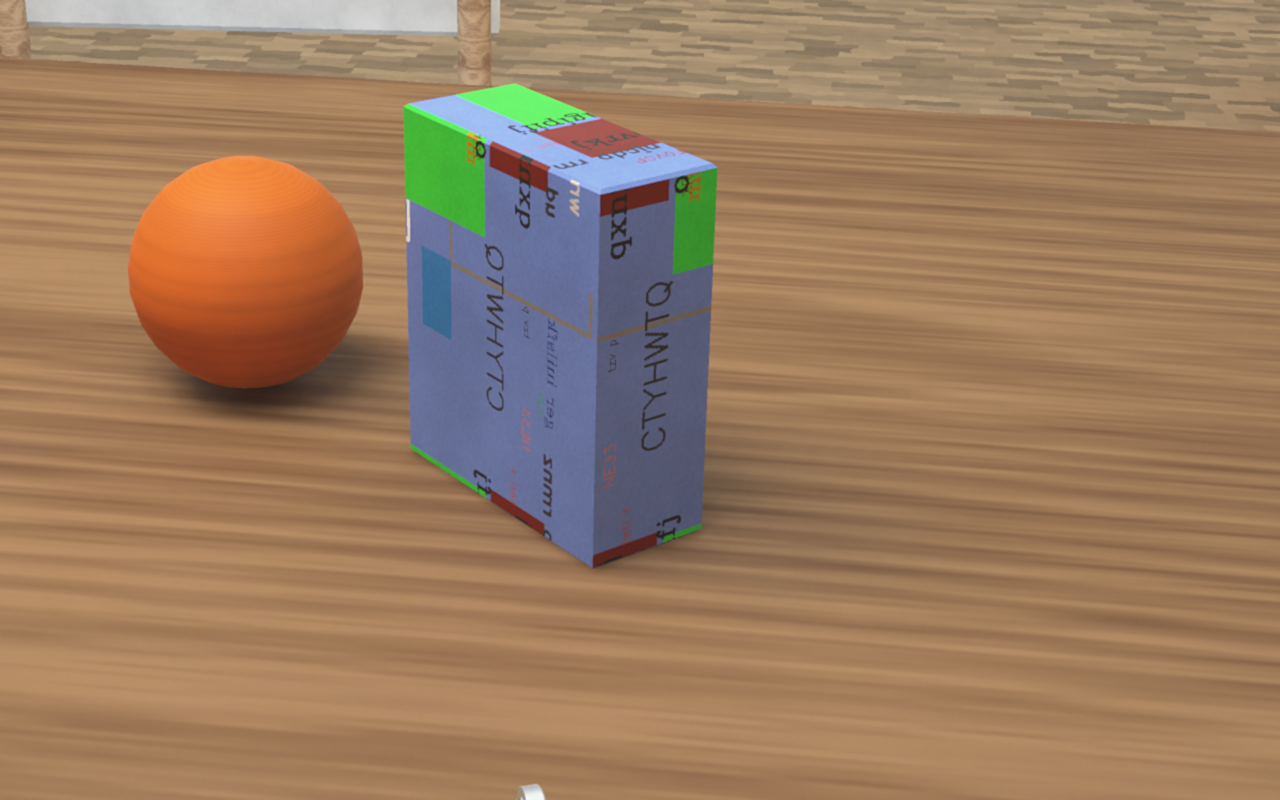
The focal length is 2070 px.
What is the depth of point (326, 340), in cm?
49.9
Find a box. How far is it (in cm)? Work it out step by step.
Pixel: (560, 316)
Endpoints: (561, 102), (561, 546)
Span in the image = 546 - 102 = 444 px
Real span ≈ 9.6 cm
Depth = focal length * real span / span in the image = 2070 * 9.6 / 444 = 44.8 cm
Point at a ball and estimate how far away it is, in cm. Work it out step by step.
Pixel: (245, 272)
Endpoints: (128, 272), (362, 272)
Span in the image = 362 - 128 = 234 px
Real span ≈ 5.5 cm
Depth = focal length * real span / span in the image = 2070 * 5.5 / 234 = 48.7 cm
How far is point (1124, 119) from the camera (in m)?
3.334
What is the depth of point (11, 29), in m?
1.687
